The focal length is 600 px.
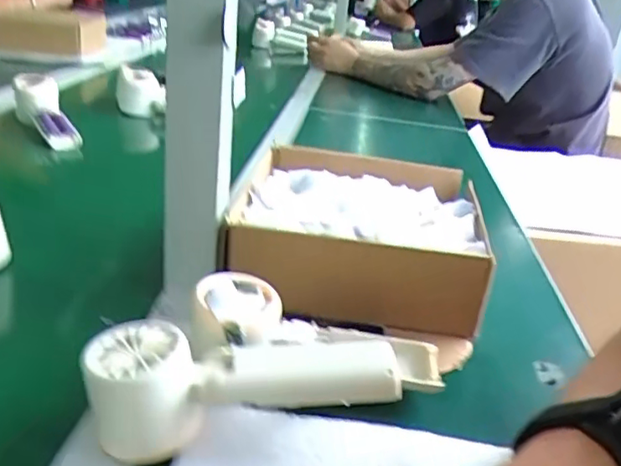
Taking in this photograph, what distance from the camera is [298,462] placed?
0.32m

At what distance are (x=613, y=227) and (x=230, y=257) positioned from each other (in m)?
1.03

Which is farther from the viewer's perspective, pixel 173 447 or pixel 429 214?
pixel 429 214

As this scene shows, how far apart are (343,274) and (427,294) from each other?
64 millimetres

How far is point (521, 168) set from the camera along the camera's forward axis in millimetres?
1225

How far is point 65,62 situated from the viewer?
1224 mm

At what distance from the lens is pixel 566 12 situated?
1291mm

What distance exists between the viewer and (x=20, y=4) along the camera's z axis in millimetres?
1375

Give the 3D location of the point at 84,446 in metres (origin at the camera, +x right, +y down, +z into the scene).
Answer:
(-0.122, 0.115, 0.324)

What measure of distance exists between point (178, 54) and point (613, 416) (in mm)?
347

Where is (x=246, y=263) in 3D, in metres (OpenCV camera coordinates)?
(-0.047, 0.022, 0.440)

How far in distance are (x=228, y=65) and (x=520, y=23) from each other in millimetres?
996

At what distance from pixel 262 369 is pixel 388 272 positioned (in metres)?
0.14

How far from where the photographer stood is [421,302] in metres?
0.45

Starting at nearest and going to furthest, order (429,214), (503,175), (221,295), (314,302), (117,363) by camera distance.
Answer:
1. (117,363)
2. (221,295)
3. (314,302)
4. (429,214)
5. (503,175)

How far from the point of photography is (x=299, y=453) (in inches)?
12.90

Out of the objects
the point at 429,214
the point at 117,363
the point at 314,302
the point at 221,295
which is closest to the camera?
the point at 117,363

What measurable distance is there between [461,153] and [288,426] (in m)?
0.99

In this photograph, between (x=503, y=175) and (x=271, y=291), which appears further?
(x=503, y=175)

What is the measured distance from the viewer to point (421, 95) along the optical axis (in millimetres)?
1285

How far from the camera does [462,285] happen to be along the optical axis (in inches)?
17.24

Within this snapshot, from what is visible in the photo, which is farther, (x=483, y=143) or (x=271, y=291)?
(x=483, y=143)

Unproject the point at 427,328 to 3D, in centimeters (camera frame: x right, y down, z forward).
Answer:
(9.0, 7.3, 45.9)
